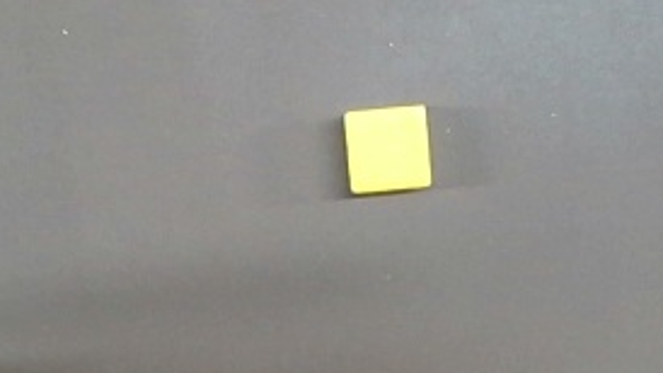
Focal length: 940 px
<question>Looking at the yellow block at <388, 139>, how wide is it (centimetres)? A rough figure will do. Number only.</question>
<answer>5</answer>
